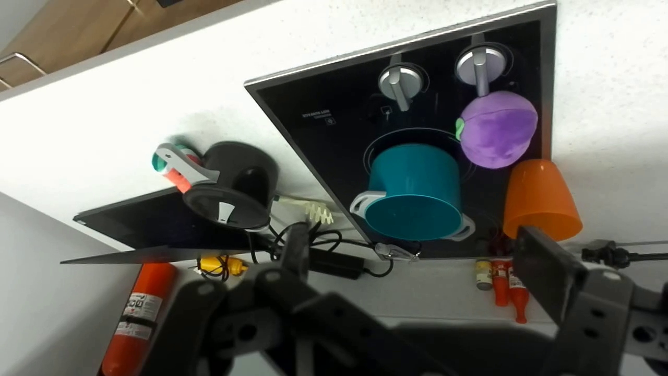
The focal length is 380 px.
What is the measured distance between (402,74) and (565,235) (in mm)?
259

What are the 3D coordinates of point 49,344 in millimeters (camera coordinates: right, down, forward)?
(-643, 350, 860)

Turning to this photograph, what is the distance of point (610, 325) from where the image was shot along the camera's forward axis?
87mm

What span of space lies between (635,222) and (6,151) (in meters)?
0.986

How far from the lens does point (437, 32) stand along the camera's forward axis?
1.103ft

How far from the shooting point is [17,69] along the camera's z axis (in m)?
0.631

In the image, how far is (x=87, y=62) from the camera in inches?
17.74

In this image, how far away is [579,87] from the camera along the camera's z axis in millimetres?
366

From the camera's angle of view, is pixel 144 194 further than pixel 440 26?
Yes

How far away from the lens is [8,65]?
2.149 ft

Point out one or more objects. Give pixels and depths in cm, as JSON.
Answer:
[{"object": "black pot", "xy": [250, 170], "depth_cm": 50.6}, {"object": "black adapter", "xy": [334, 262], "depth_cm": 77.9}, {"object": "orange cup", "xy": [542, 200], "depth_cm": 41.0}, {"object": "purple plush fruit", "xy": [498, 130], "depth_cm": 34.1}, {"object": "blue pot", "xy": [414, 172], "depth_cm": 42.1}, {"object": "dark lid", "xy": [206, 202], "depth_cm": 48.9}]

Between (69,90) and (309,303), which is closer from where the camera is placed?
(309,303)

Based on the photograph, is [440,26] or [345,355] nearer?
[345,355]

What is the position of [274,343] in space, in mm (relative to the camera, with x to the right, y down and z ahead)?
(-19, 47, 116)

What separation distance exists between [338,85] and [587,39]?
225mm

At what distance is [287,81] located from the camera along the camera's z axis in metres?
0.409

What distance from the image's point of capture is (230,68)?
1.345 feet

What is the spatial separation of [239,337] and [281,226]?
625 millimetres
